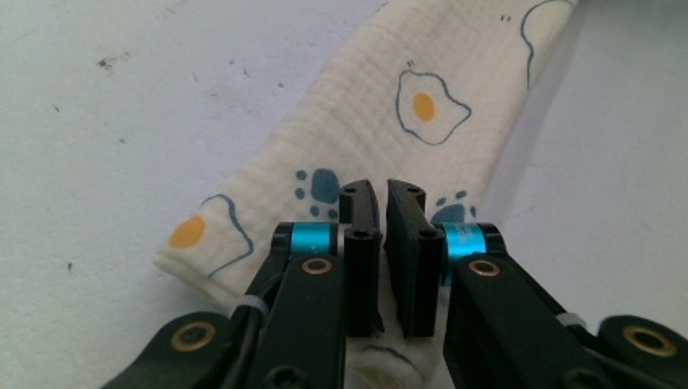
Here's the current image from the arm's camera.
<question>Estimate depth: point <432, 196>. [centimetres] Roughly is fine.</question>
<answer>11 cm from the camera.</answer>
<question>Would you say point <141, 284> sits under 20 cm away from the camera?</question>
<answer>Yep</answer>
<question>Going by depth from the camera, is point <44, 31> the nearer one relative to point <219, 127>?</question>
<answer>Nope</answer>
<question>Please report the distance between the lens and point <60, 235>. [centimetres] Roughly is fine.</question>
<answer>11 cm, roughly.</answer>
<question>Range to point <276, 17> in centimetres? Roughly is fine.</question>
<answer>Around 17 cm.</answer>
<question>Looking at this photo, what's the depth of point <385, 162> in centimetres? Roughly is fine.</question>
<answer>It's 12 cm away.</answer>
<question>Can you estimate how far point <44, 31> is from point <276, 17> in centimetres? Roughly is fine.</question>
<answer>That's roughly 10 cm.</answer>
